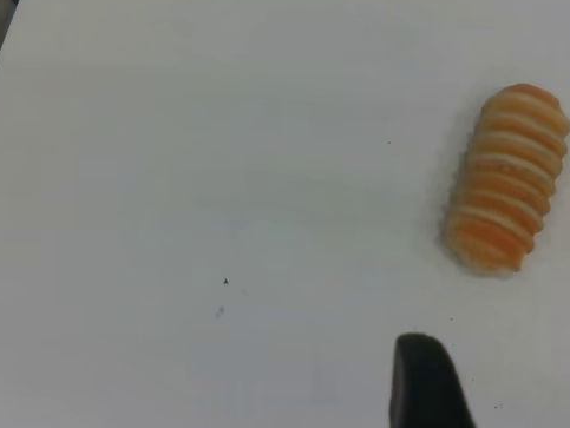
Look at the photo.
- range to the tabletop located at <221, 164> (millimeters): 538
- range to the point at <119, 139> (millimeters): 548
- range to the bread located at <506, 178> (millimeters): 481
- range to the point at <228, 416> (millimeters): 456
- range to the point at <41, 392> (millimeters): 465
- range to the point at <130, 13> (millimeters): 601
